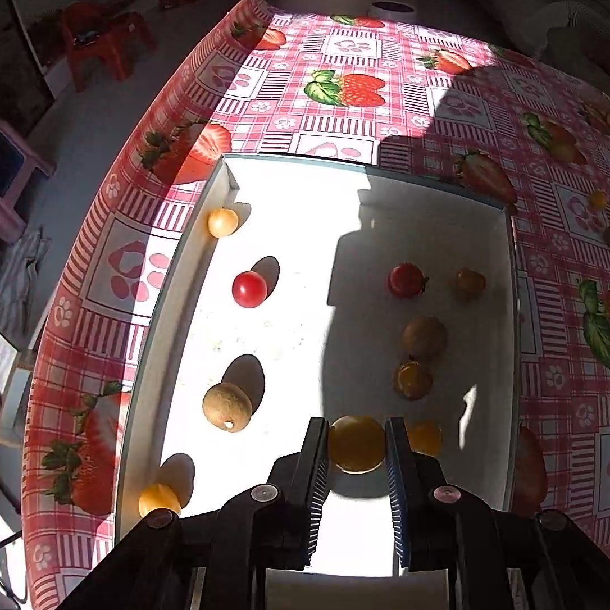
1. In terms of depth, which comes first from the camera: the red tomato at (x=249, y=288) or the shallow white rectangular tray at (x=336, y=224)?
the red tomato
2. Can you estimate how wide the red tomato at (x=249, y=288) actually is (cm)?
2.1 cm
